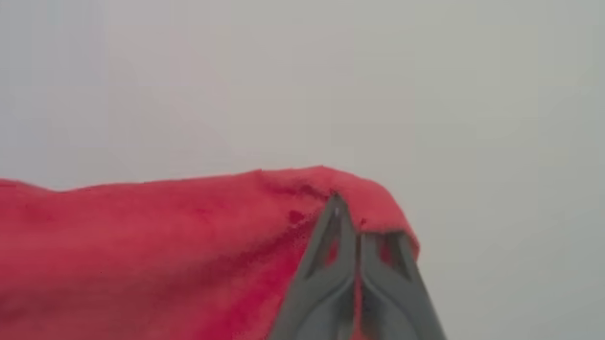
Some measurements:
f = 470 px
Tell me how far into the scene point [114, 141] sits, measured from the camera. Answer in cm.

Around 39.8 centimetres.

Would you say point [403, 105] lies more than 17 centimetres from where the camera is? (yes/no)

Yes.

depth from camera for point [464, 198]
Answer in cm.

Around 37.6 centimetres.

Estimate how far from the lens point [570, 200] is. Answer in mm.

Around 364 millimetres.

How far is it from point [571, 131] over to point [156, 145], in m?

Around 0.331 metres.

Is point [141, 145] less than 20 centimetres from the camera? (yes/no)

No.

